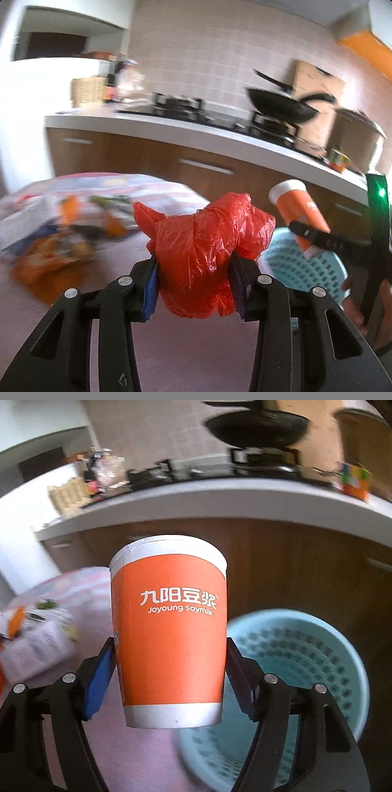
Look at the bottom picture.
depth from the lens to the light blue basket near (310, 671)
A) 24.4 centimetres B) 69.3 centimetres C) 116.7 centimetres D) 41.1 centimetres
A
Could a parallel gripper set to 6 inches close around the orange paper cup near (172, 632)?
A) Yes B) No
A
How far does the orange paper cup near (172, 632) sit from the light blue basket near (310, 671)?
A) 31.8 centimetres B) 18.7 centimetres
A
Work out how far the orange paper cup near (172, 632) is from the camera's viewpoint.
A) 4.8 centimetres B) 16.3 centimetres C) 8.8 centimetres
C
